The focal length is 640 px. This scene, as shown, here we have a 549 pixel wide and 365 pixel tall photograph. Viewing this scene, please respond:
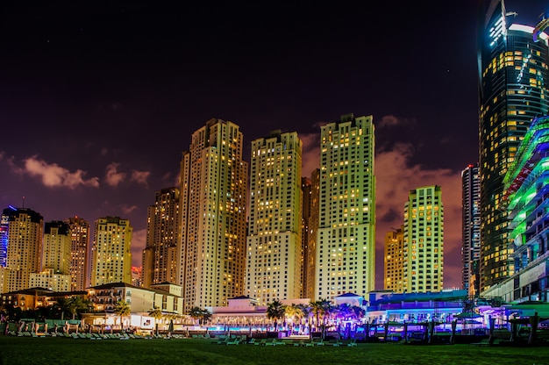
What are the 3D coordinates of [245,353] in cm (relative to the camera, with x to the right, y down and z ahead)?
(-341, 2043, 7700)

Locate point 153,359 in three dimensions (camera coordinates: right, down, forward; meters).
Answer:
(-12.39, 18.16, 66.06)

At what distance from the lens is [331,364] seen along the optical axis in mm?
59938

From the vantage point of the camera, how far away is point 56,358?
6372 cm

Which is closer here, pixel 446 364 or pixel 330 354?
pixel 446 364

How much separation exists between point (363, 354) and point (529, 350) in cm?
1748

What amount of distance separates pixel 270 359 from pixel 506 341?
29256 millimetres

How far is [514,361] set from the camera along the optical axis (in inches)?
2260

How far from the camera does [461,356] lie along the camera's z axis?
6469 cm

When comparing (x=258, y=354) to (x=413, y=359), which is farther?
(x=258, y=354)

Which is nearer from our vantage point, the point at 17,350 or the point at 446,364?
the point at 446,364

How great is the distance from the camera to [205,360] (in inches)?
2601

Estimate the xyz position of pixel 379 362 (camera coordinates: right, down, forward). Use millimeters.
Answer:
(9824, 16894, 60250)

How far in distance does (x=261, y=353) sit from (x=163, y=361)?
17.1 metres

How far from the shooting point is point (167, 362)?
61.5 m

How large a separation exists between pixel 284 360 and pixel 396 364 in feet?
41.1

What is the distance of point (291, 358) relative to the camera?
68.3 meters

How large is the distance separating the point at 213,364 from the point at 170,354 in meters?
16.1

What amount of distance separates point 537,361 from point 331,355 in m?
23.7

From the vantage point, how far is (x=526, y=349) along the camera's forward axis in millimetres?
69625

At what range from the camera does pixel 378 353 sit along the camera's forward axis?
243 ft
